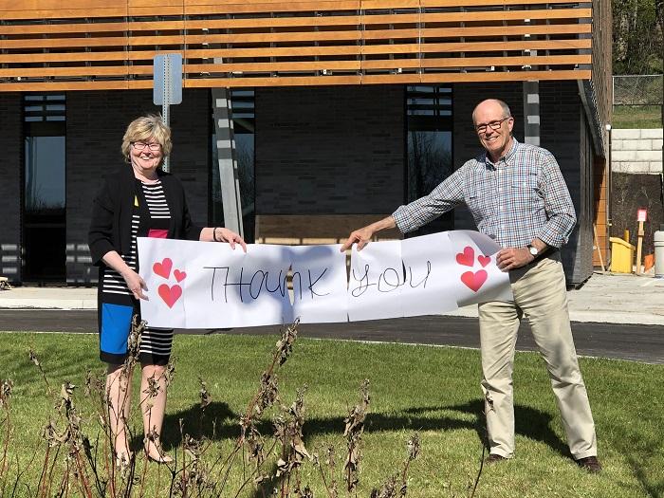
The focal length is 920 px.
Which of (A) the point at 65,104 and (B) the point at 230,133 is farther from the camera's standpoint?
(A) the point at 65,104

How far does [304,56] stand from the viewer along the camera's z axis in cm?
1839

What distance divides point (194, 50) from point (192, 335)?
8.07m

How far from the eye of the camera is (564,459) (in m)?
5.54

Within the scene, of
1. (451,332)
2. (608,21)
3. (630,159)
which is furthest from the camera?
(630,159)

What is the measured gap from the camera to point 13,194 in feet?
74.9

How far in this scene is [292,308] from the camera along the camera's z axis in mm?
5633

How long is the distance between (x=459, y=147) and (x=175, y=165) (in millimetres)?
6807

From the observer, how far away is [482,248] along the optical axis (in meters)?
5.57

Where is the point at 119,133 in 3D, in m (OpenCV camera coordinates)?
(-5.20, -2.82, 22.52)

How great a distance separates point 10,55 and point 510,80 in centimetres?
1020

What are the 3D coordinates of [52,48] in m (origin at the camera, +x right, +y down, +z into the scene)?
(-6.06, -4.34, 20.00)

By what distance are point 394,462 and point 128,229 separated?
6.72 ft

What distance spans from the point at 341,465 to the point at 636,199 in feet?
124

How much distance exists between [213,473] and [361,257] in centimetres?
160

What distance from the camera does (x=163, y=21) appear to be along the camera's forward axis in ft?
60.9

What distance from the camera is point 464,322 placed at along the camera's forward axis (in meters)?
14.9

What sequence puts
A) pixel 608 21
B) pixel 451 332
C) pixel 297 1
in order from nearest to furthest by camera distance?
pixel 451 332 < pixel 297 1 < pixel 608 21

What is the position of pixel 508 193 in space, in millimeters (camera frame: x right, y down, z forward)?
(1017, -322, 5301)

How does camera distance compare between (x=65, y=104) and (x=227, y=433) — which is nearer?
(x=227, y=433)

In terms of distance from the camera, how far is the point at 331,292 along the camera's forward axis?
571cm

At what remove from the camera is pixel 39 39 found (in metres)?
19.1

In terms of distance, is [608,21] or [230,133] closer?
[230,133]
